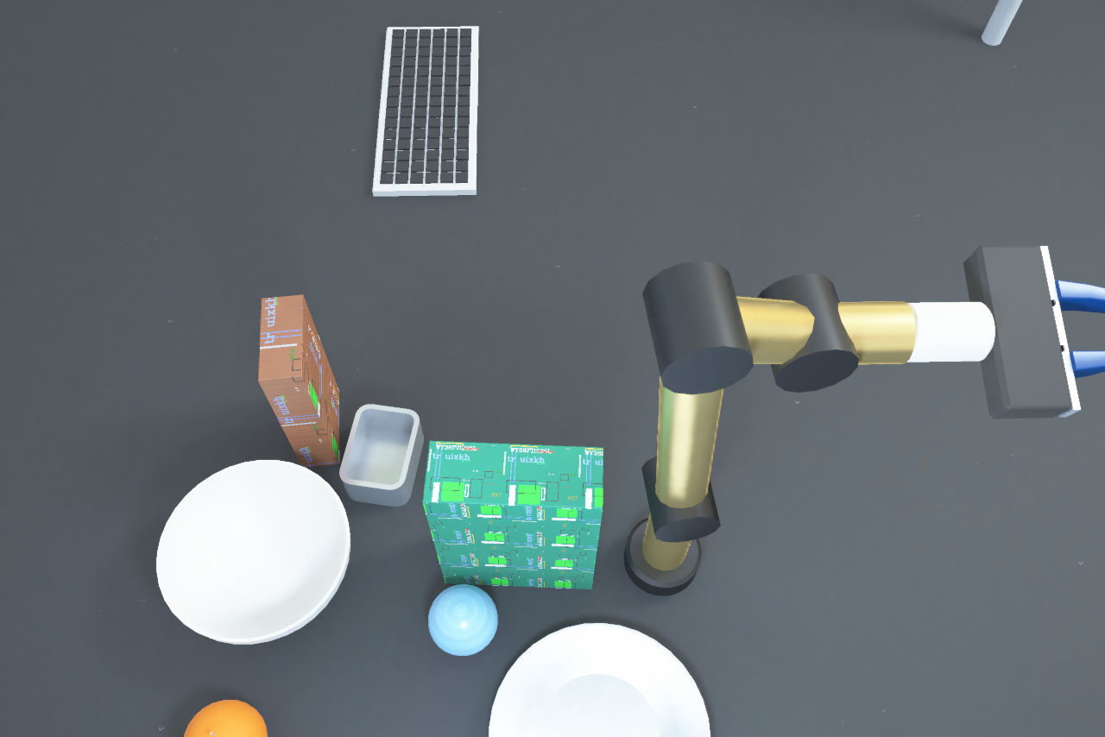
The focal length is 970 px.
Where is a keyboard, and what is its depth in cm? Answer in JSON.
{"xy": [428, 112], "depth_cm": 129.4}
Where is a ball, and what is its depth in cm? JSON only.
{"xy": [463, 620], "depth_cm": 90.0}
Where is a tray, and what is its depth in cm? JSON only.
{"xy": [382, 455], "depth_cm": 105.3}
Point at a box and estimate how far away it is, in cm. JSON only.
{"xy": [299, 380], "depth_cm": 89.1}
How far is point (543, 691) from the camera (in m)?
0.925
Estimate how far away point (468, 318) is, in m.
1.147
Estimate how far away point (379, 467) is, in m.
1.046
